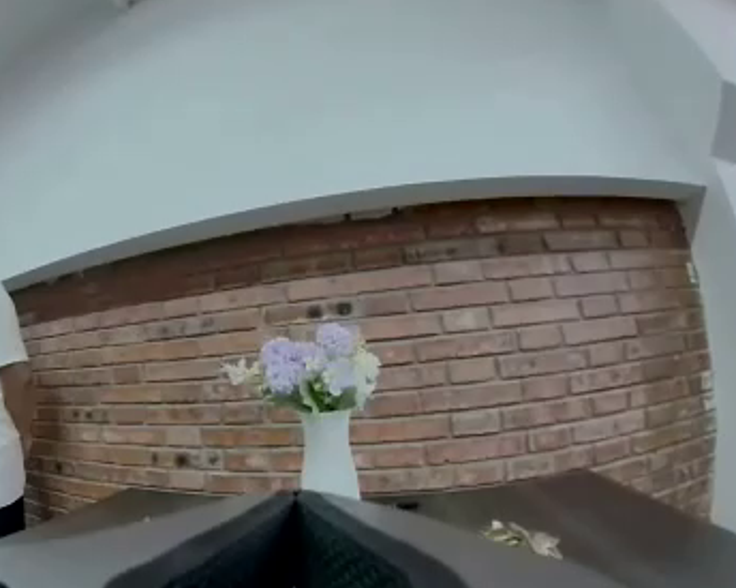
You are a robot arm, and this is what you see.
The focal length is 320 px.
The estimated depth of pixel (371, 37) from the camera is 81.8 cm.
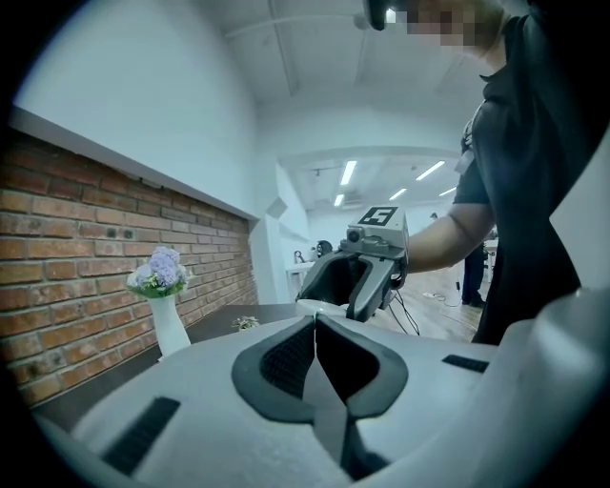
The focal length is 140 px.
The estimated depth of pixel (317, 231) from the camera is 491.6 cm.
